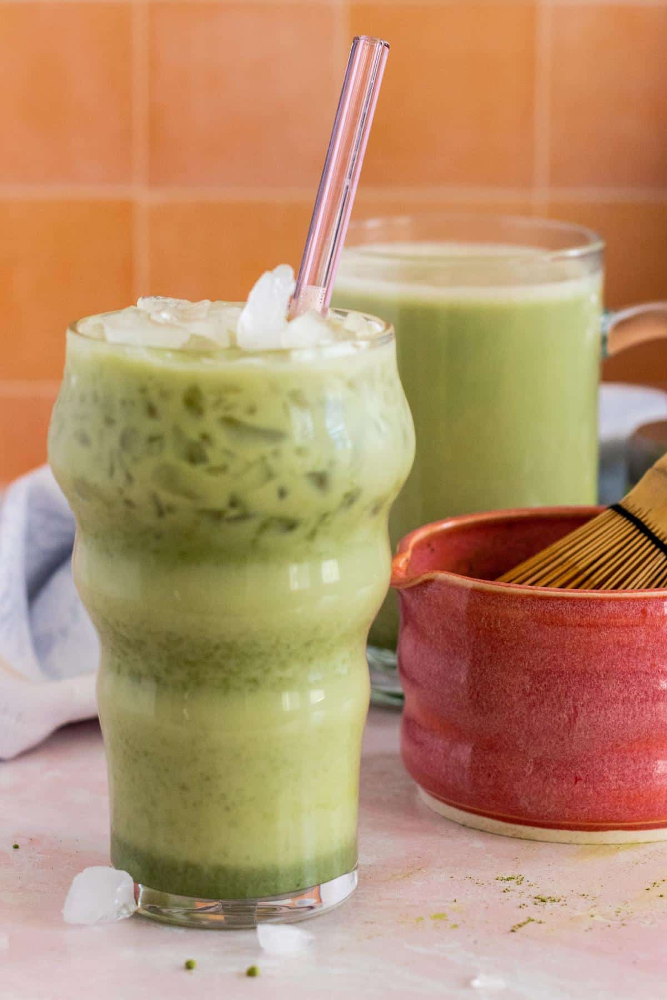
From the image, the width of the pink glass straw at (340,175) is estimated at 0.9 centimeters.
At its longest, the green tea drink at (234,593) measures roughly 13.9 centimeters.
